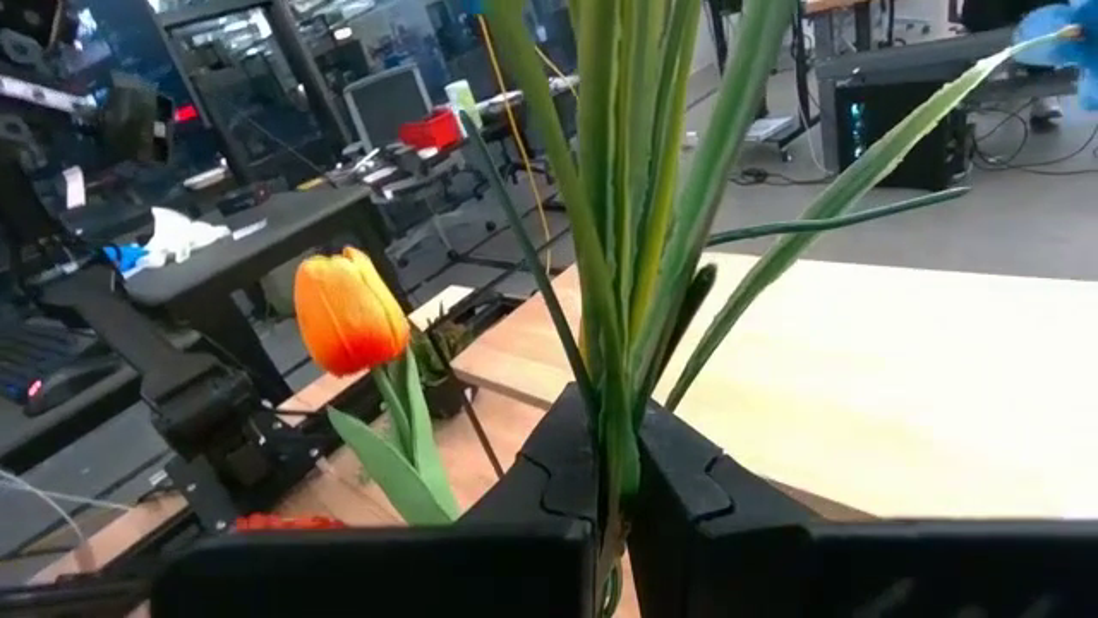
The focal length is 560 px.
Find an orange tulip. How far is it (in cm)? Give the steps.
Location: (352, 323)
Endpoints: (330, 256), (368, 368)
Size in pixels = √((368 − 330)² + (368 − 256)²) = 118 px
Actual size ≈ 4.1 cm
Depth = focal length × actual size / size in pixels = 560 × 4.1 / 118 = 19.5 cm
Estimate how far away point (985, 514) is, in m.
0.214
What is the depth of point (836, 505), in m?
0.237
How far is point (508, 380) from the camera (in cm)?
39.0
